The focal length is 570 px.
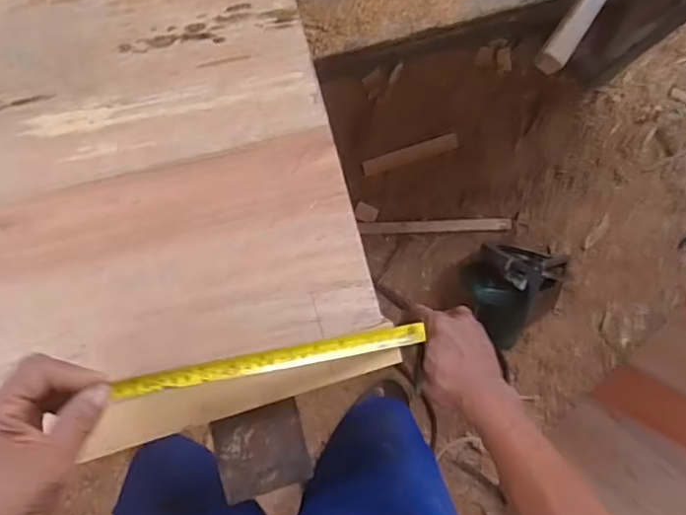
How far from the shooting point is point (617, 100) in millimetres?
1200

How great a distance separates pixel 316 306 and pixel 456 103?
0.802 metres

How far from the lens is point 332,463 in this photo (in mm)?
782

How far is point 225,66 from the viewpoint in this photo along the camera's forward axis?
1.767ft

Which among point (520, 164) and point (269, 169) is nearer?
point (269, 169)

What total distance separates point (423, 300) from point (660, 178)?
59.9 centimetres

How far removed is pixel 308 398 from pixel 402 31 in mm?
809

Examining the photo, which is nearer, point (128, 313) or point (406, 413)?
point (128, 313)

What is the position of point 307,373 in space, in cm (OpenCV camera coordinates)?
(-3.4, 11.0, 56.0)

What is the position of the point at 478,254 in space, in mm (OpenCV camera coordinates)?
(292, -9, 1219)

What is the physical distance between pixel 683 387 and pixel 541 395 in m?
0.285

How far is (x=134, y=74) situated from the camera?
0.532 meters

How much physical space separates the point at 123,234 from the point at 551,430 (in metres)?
1.051

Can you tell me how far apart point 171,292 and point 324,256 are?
143 mm

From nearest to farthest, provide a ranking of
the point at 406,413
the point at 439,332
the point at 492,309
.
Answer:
the point at 439,332, the point at 406,413, the point at 492,309

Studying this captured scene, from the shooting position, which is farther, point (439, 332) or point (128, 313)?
point (439, 332)

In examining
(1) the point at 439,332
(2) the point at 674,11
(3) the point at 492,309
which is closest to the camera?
(1) the point at 439,332

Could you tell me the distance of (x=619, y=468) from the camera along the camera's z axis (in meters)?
1.095

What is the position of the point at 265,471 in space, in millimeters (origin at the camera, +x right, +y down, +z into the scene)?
(-72, 200, 557)

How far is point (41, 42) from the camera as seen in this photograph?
1.704 feet

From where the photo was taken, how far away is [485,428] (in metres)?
0.514

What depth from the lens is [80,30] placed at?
524mm

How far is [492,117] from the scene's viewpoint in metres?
1.214
